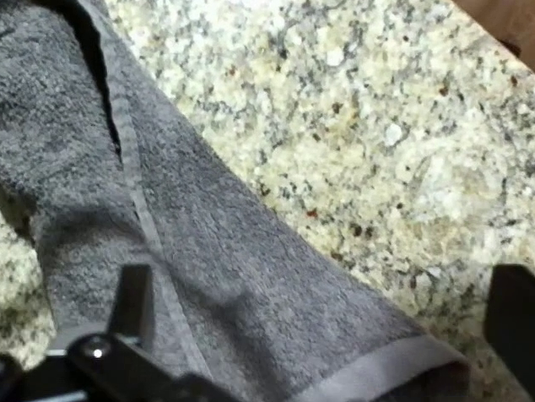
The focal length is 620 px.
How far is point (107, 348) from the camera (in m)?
0.117
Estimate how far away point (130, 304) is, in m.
0.136
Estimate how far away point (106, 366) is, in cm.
11.1
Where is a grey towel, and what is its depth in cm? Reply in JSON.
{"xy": [98, 159], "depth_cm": 28.1}
